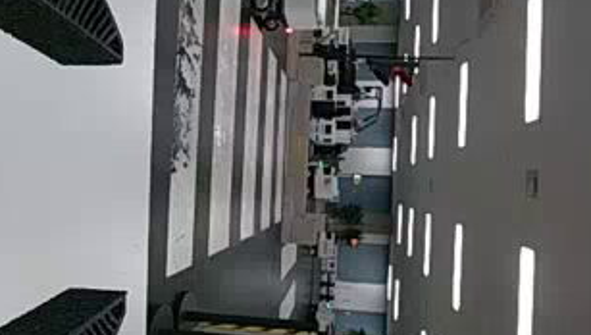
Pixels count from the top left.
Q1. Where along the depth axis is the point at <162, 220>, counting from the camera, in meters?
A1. About 2.361 meters from the camera.

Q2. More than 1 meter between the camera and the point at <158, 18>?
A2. Yes.

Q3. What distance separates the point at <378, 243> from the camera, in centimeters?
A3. It's 1229.7 centimeters away.

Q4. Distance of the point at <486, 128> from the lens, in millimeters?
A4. 5271 millimeters from the camera.

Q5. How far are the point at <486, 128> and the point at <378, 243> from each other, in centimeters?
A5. My estimate is 753.4 centimeters.

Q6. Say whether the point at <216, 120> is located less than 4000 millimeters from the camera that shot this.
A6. Yes.

